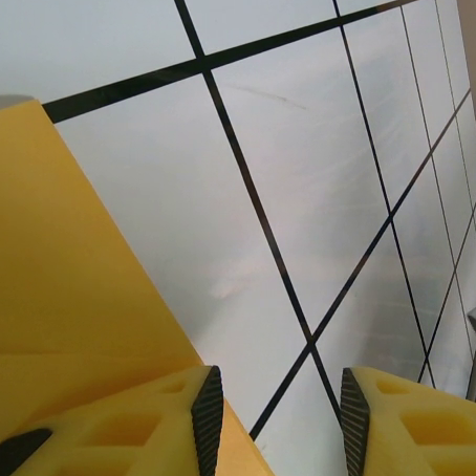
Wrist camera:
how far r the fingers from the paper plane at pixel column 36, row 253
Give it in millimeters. approximately 58 mm
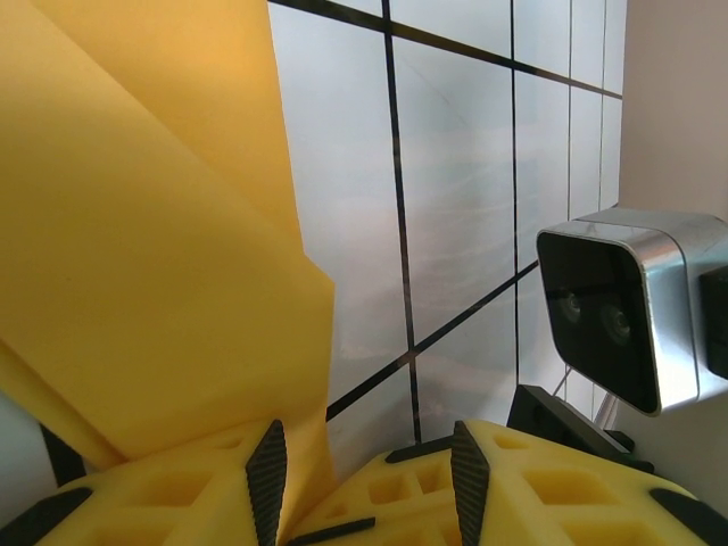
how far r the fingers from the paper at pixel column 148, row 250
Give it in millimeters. approximately 57 mm
